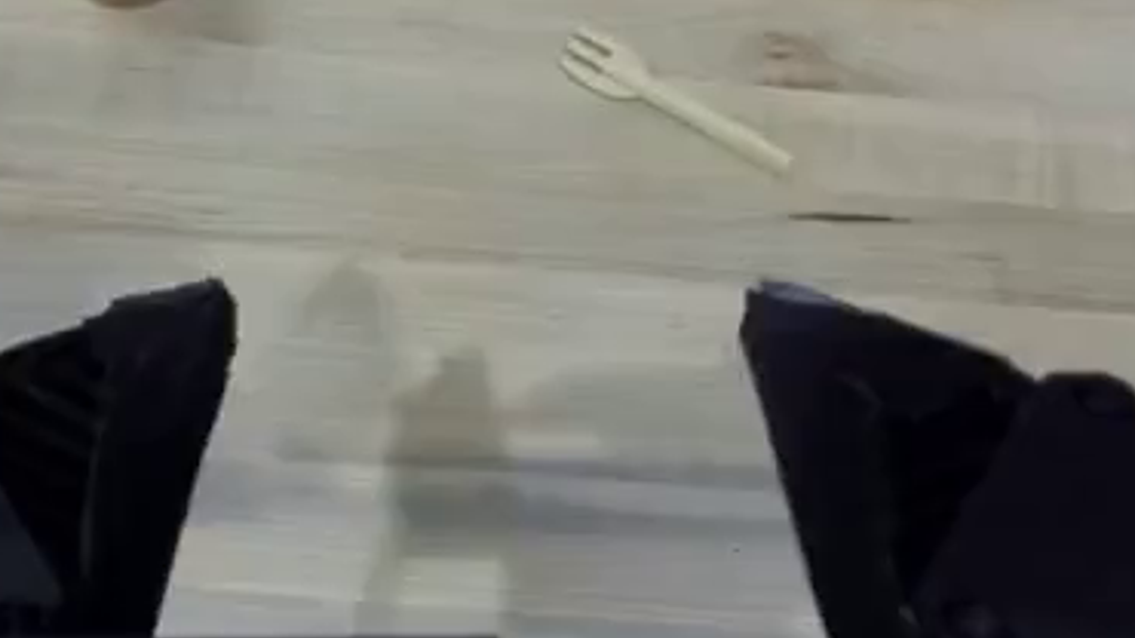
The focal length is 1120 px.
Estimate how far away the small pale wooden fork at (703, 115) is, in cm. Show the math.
Real size ≈ 11.3 cm
Endpoints: (564, 46), (792, 160)
Apparent size = √((792 − 564)² + (160 − 46)²) = 255 px
Distance = focal length × real size / apparent size = 1120 × 11.3 / 255 = 49.6 cm
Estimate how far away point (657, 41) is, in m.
0.51
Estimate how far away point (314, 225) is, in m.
0.49
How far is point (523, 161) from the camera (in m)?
0.50
